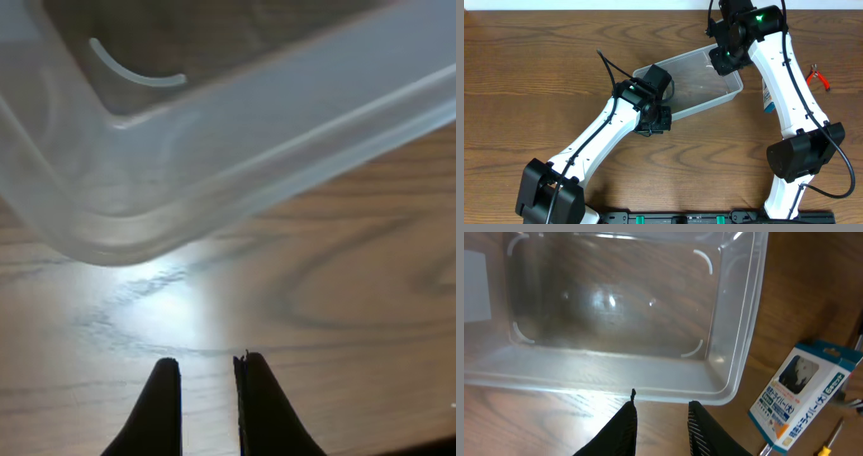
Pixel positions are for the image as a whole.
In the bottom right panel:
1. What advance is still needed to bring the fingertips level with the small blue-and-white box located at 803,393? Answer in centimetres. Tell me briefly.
Approximately 12.0 centimeters.
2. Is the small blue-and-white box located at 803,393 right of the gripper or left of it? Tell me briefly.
Right.
